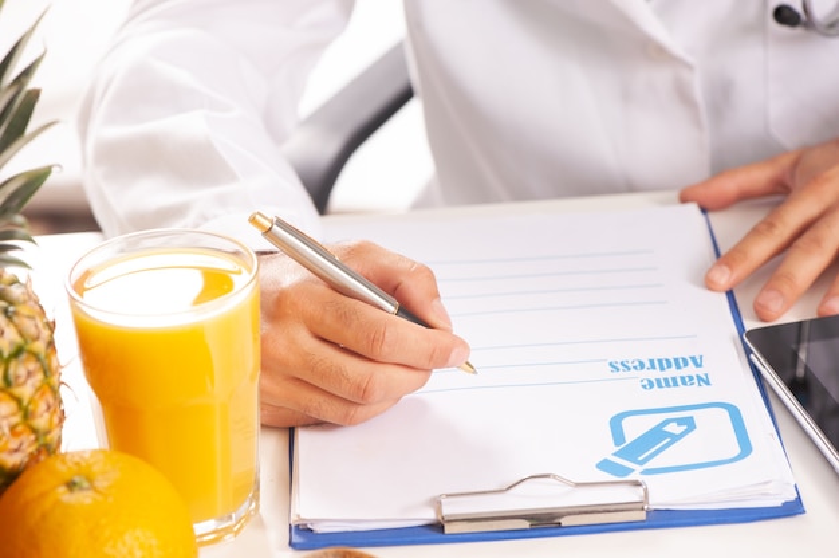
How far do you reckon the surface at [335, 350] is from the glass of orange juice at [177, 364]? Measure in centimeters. 12.2 centimeters
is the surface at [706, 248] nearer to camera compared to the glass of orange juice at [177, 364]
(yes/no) No
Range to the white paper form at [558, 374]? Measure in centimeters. 77.6 centimeters
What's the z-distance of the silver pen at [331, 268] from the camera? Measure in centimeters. 73.6 centimeters
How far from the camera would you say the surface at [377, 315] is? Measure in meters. 0.734 meters
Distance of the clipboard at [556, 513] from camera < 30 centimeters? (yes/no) No
